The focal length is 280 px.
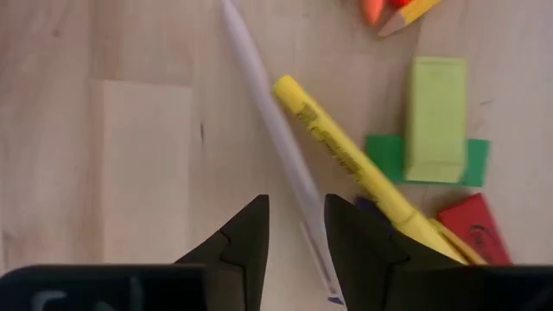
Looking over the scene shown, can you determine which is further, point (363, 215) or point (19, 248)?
point (19, 248)

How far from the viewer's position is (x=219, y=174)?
12.5cm

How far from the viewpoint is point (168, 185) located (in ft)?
0.415

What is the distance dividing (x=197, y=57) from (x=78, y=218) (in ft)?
0.306

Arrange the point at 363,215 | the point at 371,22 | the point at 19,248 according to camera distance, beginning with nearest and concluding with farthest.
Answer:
the point at 363,215 → the point at 371,22 → the point at 19,248

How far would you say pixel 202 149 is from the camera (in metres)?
0.123

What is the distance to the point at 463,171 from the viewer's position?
0.114 meters

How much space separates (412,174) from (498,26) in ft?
0.224

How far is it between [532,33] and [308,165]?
0.103m

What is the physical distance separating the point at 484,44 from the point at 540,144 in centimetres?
4.9

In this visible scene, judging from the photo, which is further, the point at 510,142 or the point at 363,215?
the point at 510,142

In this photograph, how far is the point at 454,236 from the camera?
4.60 inches

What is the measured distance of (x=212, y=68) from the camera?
118 mm

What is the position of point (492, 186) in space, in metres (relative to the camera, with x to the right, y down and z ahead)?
(0.095, 0.013, 0.121)

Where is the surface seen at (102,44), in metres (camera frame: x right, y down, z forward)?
(-0.073, -0.047, 0.118)

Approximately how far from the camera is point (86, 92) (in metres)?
0.121

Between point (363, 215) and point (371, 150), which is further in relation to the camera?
point (371, 150)

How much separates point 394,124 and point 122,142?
0.119 m

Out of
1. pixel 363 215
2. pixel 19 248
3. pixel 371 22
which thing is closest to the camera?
pixel 363 215

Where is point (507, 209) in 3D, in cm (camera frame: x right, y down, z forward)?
(10.3, 2.3, 12.3)

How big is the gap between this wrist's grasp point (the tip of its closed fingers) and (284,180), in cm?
1.8

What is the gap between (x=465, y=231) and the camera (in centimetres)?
12.1

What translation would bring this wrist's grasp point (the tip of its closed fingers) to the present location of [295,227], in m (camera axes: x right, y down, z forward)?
(-0.001, 0.014, 0.018)

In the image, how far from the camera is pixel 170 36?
0.381 feet

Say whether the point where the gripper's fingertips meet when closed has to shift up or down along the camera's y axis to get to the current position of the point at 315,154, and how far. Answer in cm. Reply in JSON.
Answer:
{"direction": "up", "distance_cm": 1.9}

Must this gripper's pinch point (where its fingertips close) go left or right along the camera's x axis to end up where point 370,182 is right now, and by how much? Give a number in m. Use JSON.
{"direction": "right", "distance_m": 0.027}

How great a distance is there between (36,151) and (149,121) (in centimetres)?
5.5
